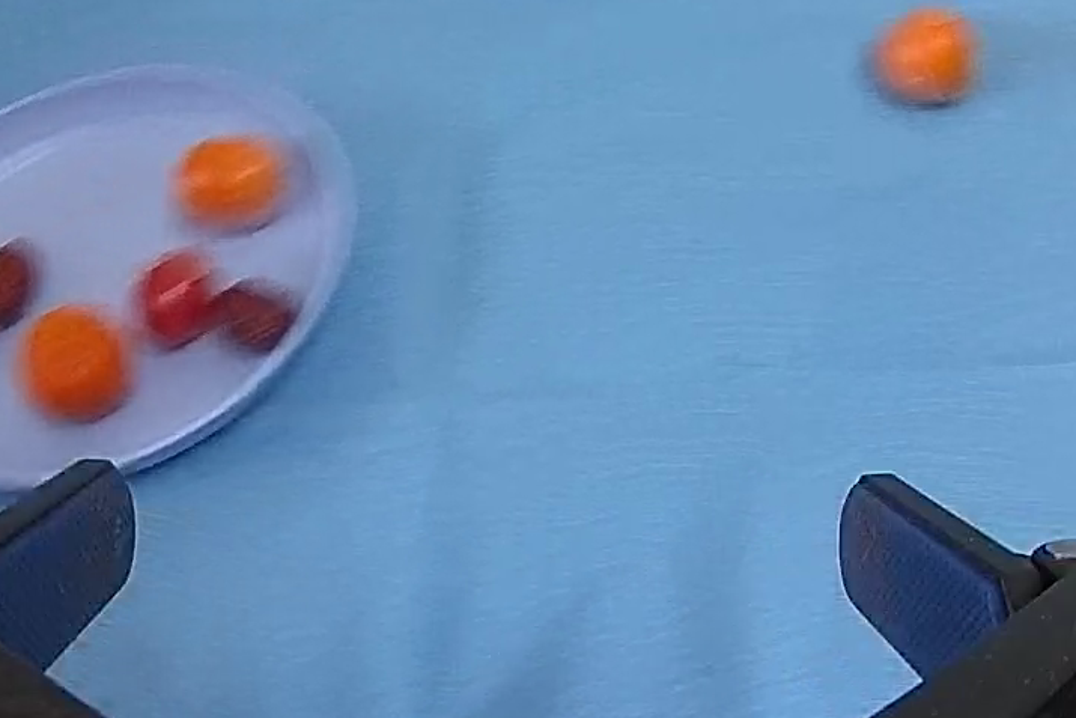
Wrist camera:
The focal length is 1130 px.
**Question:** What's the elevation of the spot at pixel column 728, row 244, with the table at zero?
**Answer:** ~0.0 inches

